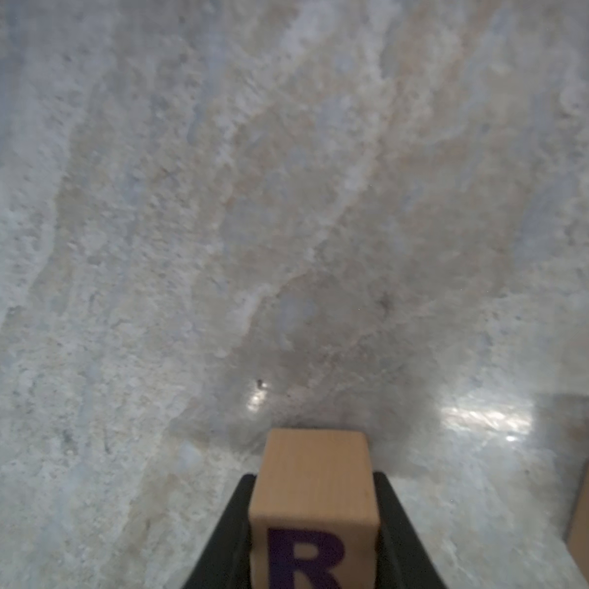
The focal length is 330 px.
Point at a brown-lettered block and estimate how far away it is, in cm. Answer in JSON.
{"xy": [314, 504], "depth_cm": 7.2}
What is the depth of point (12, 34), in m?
0.085
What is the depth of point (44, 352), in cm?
10.9
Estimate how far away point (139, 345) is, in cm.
10.3
